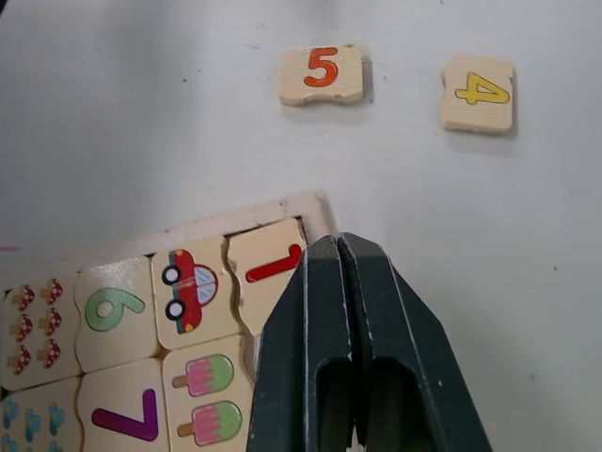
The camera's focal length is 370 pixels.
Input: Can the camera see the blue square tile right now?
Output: No
